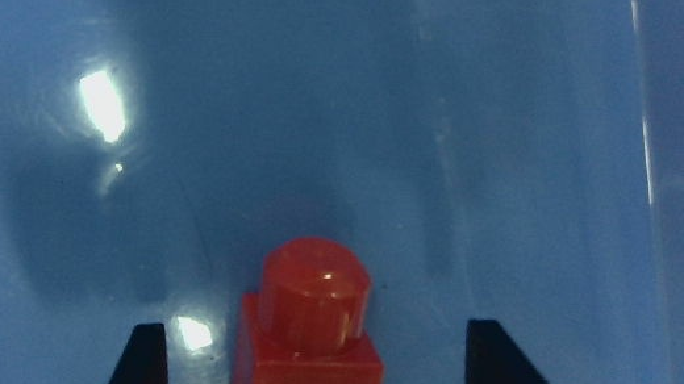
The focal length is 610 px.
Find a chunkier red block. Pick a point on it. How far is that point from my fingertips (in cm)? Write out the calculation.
Where the fingertips would meet: pixel (313, 346), depth: about 16.0 cm
Chunkier red block: pixel (308, 367), depth: about 14.5 cm
Forward = object depth - fingertip depth = 14.5 - 16.0 = -1.5 cm
Right of the fingertips: about -0.3 cm
Down from the fingertips: about -0.1 cm
Distance = sqrt(forward^2 + right^2 + down^2) = sqrt((-1.5)^2 + (-0.3)^2 + (-0.1)^2) = 1.5 cm
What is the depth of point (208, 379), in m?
0.176
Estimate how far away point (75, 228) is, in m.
0.158
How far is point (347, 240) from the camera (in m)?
0.171
